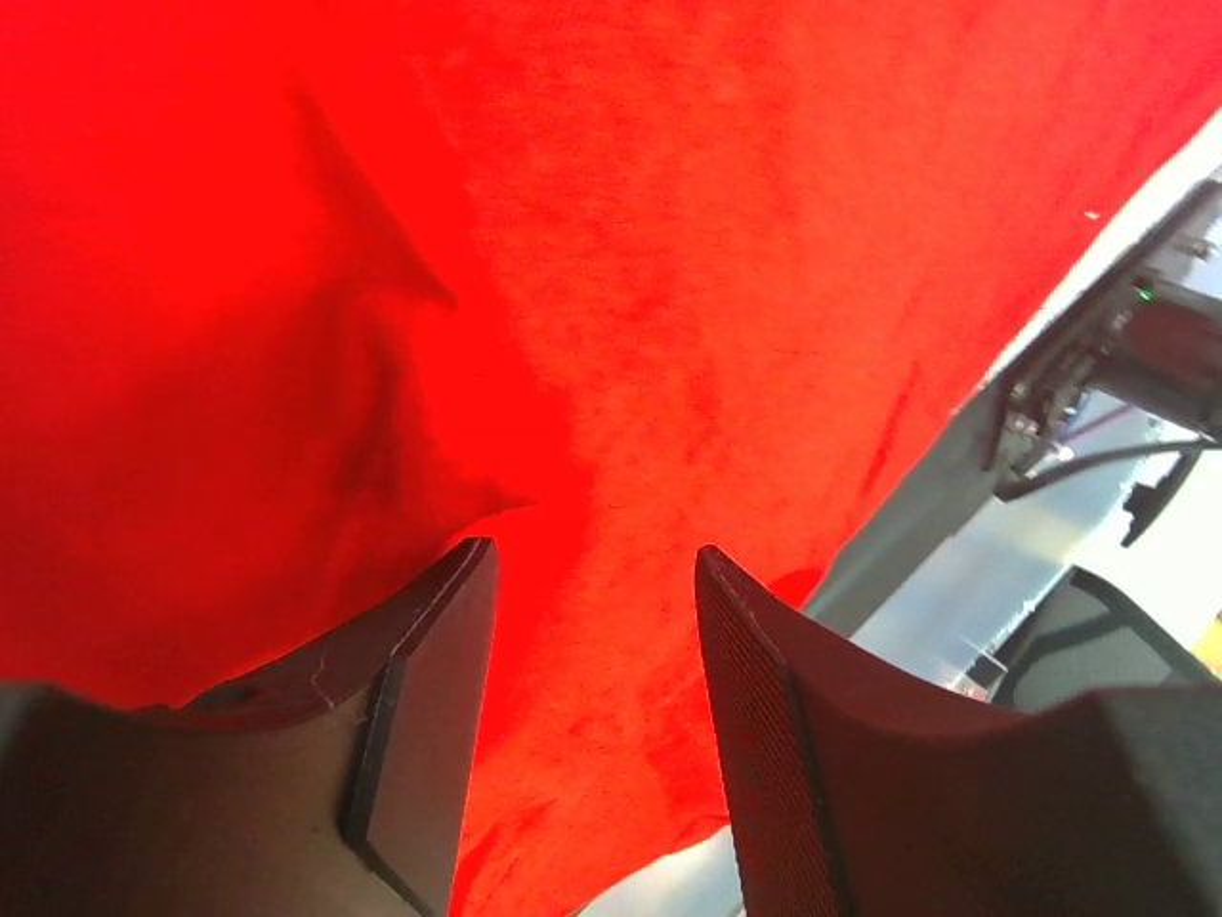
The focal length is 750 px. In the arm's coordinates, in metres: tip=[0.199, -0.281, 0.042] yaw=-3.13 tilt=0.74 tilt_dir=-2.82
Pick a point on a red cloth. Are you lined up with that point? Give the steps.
Red cloth: pixel (608, 287)
Where the gripper would land if it went straight down: (514, 492)
Offset right in the image ≈ 0.025 m
Offset up in the image ≈ 0.042 m
Image right, in the arm's axes = (cos(yaw), sin(yaw)) = (cos(-3.13), sin(-3.13)) = (-1.000, -0.012)
Image up, in the arm's axes = (-sin(yaw), cos(yaw)) = (0.012, -1.000)
Move = offset right × image right + offset up × image up = 0.025 × (-1.000, -0.012) + 0.042 × (0.012, -1.000) = (-0.024, -0.042) m
Goal = tip + move = (0.199, -0.281) + (-0.024, -0.042) = (0.175, -0.323) m
Distance to move = √((-0.024)² + (-0.042)²) = 0.048 m
Lined up (within 0.02 m)? 0.048 ≥ 0.02, so no
